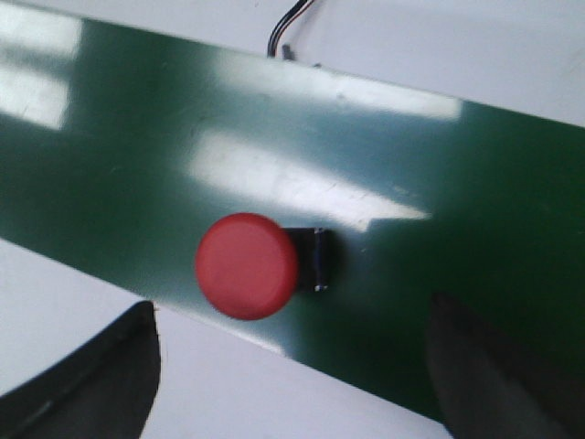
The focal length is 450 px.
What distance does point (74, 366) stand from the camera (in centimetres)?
8.3

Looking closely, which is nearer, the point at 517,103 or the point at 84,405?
the point at 84,405

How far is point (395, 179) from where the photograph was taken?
0.710 ft

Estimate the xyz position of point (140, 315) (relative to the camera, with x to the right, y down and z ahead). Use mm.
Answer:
(-34, 24, 102)

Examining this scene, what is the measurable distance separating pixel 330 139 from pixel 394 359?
0.361 ft

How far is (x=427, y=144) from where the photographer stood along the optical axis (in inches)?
8.41

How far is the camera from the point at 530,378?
0.075 meters

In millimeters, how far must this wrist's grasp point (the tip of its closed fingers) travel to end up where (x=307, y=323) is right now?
110

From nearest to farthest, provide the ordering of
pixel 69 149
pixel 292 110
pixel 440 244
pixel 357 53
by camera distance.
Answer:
pixel 440 244
pixel 292 110
pixel 69 149
pixel 357 53

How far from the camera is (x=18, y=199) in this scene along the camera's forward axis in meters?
0.273

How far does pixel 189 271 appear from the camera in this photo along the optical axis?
24.1cm

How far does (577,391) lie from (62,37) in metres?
0.299

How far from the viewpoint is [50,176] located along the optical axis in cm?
26.8

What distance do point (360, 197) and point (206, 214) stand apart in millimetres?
82

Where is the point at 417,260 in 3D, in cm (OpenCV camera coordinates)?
(6.0, 2.4, 21.2)

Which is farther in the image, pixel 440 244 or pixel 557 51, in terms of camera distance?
pixel 557 51

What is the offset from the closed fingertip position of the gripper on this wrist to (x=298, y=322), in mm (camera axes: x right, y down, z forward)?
(1, 25, 108)

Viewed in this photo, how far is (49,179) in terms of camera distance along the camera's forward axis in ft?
0.879

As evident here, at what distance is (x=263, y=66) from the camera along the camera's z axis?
237 millimetres

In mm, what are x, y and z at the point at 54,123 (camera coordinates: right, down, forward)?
(-140, -51, 269)

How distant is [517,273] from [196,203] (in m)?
0.160

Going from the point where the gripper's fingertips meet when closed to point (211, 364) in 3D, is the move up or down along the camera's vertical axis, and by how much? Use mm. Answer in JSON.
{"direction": "down", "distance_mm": 75}

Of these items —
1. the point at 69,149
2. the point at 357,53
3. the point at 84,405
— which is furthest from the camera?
the point at 357,53

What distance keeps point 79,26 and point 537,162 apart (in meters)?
0.258

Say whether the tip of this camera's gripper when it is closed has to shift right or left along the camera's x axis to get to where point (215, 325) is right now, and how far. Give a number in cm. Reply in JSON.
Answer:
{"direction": "left", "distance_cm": 4.2}

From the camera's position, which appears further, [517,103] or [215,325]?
[517,103]
